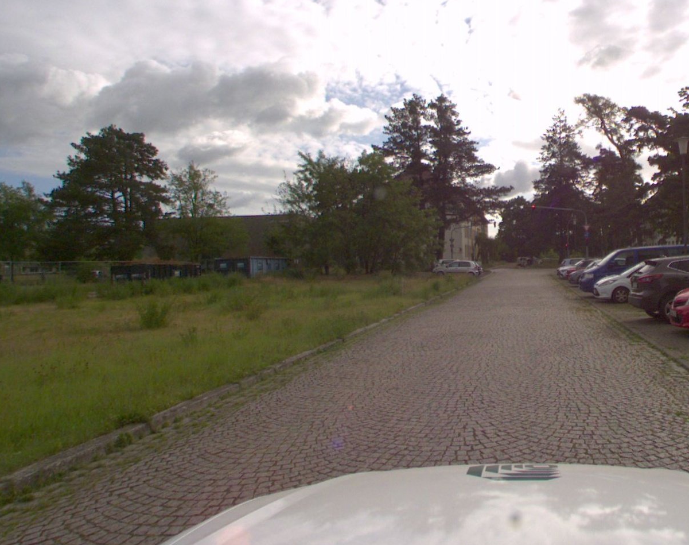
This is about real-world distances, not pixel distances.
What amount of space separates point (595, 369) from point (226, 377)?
4920 millimetres

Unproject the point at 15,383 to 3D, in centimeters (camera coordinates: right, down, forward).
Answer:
(-395, 138, 865)

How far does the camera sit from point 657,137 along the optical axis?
38.5 meters

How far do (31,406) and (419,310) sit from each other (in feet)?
42.5

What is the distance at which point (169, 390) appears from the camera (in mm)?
7651

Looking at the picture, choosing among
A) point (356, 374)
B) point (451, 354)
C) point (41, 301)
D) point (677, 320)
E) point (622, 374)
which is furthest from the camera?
point (41, 301)

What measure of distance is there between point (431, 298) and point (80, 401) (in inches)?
658

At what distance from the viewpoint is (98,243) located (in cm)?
7164

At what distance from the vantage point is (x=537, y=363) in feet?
25.2

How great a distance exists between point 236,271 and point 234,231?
155ft

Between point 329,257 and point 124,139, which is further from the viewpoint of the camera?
point 124,139

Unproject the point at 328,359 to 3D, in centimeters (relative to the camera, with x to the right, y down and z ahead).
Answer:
(-16, 144, 989)

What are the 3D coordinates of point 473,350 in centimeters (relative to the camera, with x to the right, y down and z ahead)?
(221, 133, 936)

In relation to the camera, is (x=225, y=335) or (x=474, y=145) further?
(x=474, y=145)

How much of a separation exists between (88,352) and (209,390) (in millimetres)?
4757

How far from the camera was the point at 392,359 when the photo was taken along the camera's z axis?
355 inches

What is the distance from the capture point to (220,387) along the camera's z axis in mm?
7868

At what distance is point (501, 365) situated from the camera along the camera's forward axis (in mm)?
7759

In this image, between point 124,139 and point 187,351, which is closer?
point 187,351

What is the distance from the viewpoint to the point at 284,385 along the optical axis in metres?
7.99

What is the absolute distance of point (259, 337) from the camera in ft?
38.7

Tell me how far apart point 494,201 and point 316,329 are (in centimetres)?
5279

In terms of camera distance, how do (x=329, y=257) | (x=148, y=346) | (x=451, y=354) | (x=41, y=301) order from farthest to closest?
(x=329, y=257) > (x=41, y=301) > (x=148, y=346) > (x=451, y=354)
